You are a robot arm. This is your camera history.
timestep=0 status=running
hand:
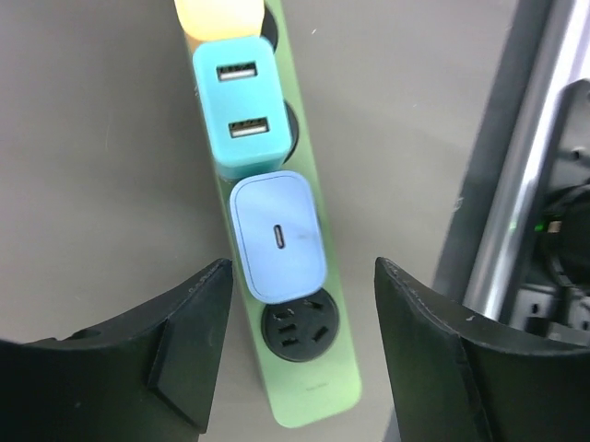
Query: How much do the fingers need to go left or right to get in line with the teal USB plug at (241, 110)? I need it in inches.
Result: left 0.8
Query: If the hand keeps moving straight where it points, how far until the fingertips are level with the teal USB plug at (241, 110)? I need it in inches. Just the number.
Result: 0.7
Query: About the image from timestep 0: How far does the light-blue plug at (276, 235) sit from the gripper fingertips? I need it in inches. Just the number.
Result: 1.4
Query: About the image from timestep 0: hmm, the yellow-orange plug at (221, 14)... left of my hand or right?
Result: left
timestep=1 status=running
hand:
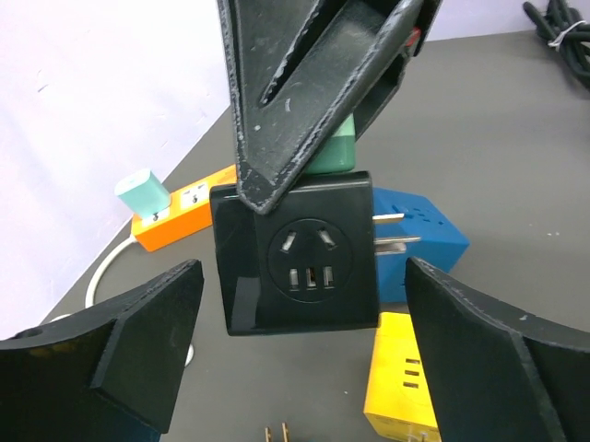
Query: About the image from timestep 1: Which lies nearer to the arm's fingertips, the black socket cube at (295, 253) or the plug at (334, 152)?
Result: black socket cube
